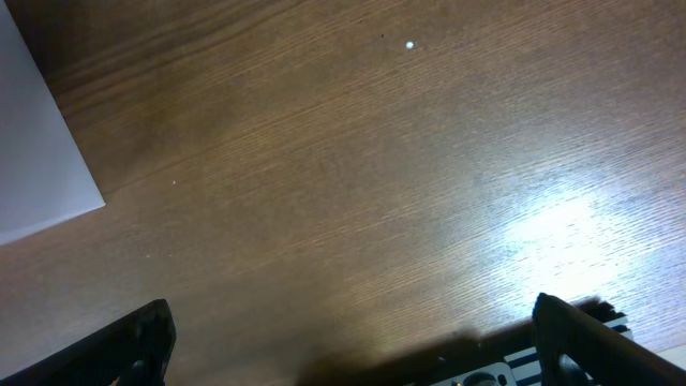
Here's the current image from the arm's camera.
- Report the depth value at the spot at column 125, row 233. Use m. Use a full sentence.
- From the lens, the spot at column 125, row 233 is about 0.303 metres away.
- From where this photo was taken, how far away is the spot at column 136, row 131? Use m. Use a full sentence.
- Seen from the camera, the spot at column 136, row 131 lies at a depth of 0.286 metres.
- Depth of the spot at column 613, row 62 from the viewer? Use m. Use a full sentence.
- In camera coordinates, the spot at column 613, row 62 has a depth of 0.260 metres.
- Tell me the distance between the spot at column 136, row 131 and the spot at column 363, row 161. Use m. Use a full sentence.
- The 3D distance between the spot at column 136, row 131 and the spot at column 363, row 161 comes to 0.189 metres.
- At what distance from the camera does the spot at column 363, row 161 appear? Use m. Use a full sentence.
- The camera's distance to the spot at column 363, row 161 comes out to 0.282 metres.
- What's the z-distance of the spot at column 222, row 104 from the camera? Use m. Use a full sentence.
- From the viewpoint of this photo, the spot at column 222, row 104 is 0.279 metres away.
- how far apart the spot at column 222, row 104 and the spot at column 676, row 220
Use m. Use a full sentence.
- The 3D distance between the spot at column 222, row 104 and the spot at column 676, row 220 comes to 0.379 metres.
